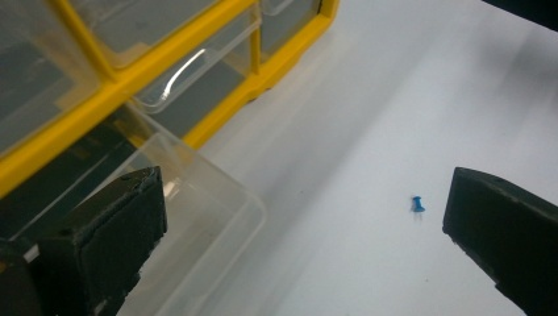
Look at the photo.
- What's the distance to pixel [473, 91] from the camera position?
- Around 32.9 cm.
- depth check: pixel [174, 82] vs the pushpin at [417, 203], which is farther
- The pushpin at [417, 203], it's more distant.
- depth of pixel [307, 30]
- I'd say 32.3 cm.
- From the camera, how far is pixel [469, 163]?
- Its depth is about 28.6 cm.
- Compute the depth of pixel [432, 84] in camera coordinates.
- Estimated at 33.0 cm.
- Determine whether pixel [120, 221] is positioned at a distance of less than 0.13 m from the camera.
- yep
